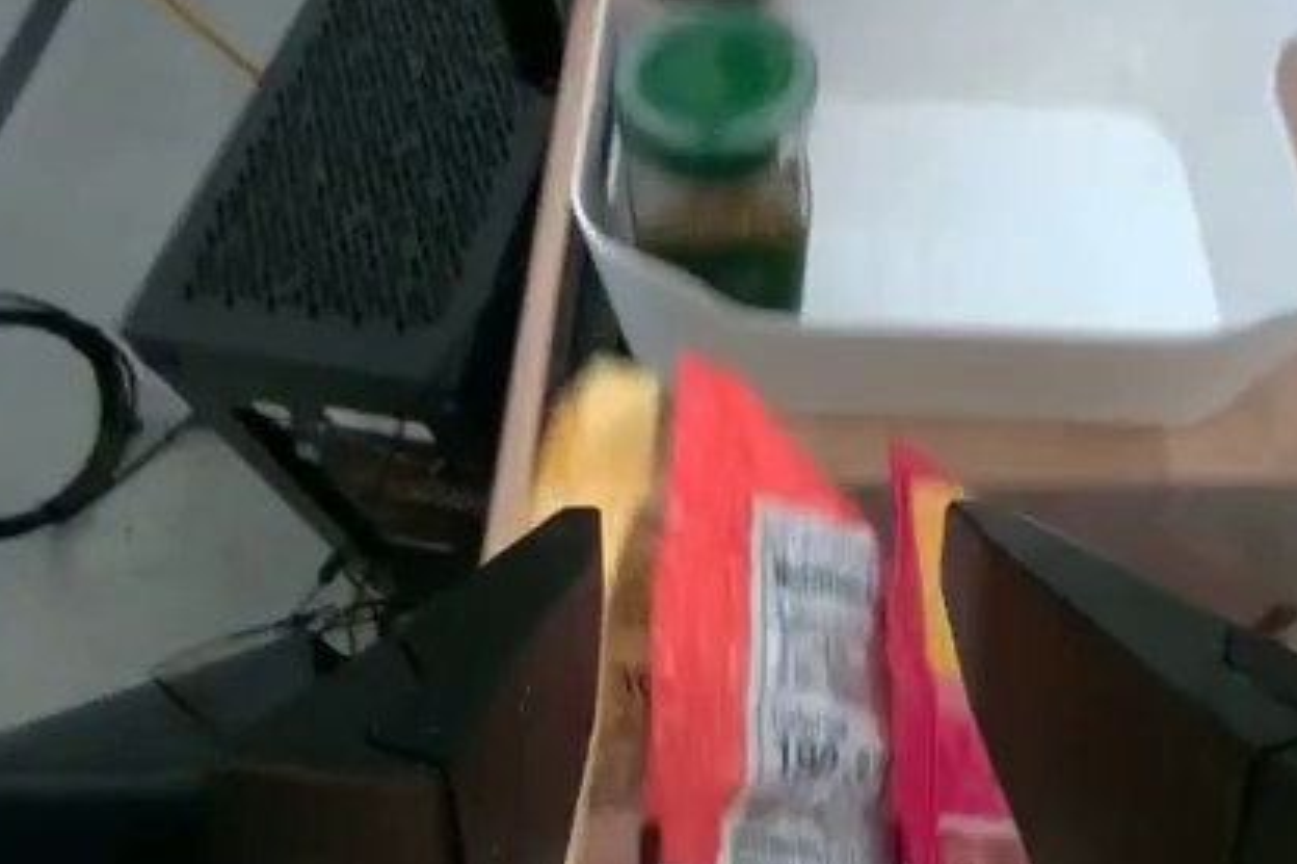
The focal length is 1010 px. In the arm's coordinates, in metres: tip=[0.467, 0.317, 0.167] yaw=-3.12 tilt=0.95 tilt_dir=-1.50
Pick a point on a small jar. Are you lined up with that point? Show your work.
Small jar: at (715, 70)
Going straight down, the gripper lands at: (767, 634)
Error right in the image ≈ -0.004 m
Error up in the image ≈ 0.126 m
Image right, in the arm's axes = (cos(yaw), sin(yaw)) = (cos(-3.12), sin(-3.12)) = (-1.000, -0.022)
Image up, in the arm's axes = (-sin(yaw), cos(yaw)) = (0.022, -1.000)
Move = error right * image right + error up * image up = -0.004 * (-1.000, -0.022) + 0.126 * (0.022, -1.000) = (0.007, -0.126) m
New position = tip + move = (0.467, 0.317) + (0.007, -0.126) = (0.474, 0.191) m
Length of the move = sqrt(0.007^2 + (-0.126)^2) = 0.126 m
Lined up (within 0.02 m)? 0.126 >= 0.02, so no
